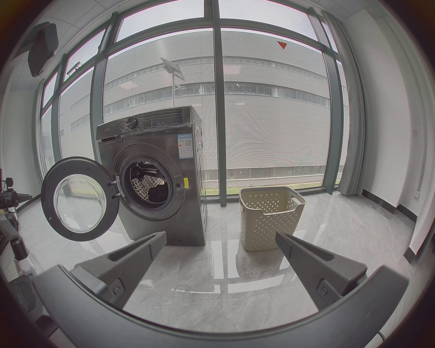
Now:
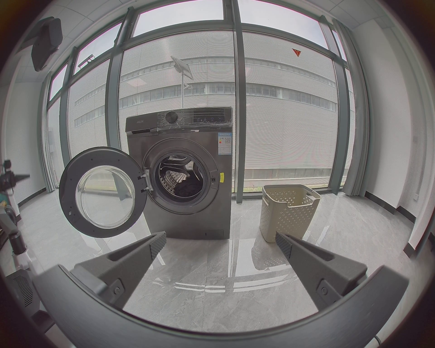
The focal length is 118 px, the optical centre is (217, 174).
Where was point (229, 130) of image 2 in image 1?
[189, 132]
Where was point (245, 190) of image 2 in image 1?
[231, 192]
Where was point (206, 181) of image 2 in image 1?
[172, 186]
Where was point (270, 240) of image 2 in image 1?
[249, 249]
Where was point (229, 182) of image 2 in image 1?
[195, 187]
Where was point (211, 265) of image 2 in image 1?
[183, 273]
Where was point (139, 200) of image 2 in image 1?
[110, 206]
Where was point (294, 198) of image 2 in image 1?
[279, 201]
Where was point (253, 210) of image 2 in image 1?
[236, 214]
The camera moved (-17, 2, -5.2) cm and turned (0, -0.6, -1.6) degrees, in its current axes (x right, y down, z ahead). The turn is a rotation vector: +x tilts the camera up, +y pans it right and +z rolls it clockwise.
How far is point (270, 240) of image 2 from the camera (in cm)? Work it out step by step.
Match in image 1: (249, 249)
Lens distortion: too large to triangulate
Estimated depth ≈ 70.4 cm
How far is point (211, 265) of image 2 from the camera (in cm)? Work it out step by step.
Match in image 1: (183, 273)
Lens distortion: too large to triangulate
Estimated depth ≈ 57.8 cm
